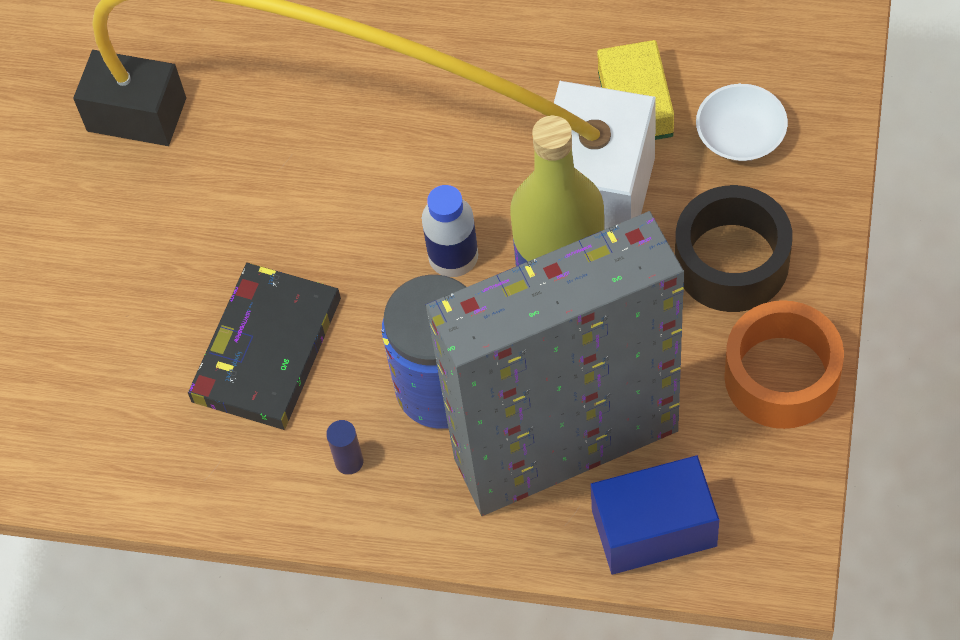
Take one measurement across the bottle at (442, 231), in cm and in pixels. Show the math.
Actual size ≈ 4.4 cm
Edge pixels: (424, 234), (474, 227)
Size in pixels = √((474 − 424)² + (234 − 227)²) = 50 px
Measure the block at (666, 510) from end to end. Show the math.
Actual size ≈ 9.6 cm
Edge pixels: (598, 529), (712, 499)
Size in pixels = √((712 − 598)² + (529 − 499)²) = 118 px
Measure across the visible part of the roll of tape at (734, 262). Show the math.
Actual size ≈ 11.2 cm
Edge pixels: (734, 185), (734, 311)
Size in pixels = 311 − 185 = 126 px
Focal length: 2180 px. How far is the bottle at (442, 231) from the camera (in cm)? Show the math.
Distance from the camera = focal length × actual size / size in pixels = 2180 × 4.4 / 50 = 191.8 cm
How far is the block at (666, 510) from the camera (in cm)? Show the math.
Distance from the camera = focal length × actual size / size in pixels = 2180 × 9.6 / 118 = 177.4 cm
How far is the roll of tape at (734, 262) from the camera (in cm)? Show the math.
Distance from the camera = focal length × actual size / size in pixels = 2180 × 11.2 / 126 = 193.8 cm
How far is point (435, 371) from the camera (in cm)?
178.5
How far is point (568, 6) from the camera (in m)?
2.086
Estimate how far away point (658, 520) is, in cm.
177.0
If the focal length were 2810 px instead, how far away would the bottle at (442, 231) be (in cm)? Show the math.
Distance from the camera = focal length × actual size / size in pixels = 2810 × 4.4 / 50 = 247.3 cm
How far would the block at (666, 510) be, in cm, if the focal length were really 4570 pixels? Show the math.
Distance from the camera = focal length × actual size / size in pixels = 4570 × 9.6 / 118 = 371.8 cm
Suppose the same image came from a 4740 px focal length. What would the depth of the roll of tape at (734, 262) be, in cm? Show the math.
Distance from the camera = focal length × actual size / size in pixels = 4740 × 11.2 / 126 = 421.3 cm
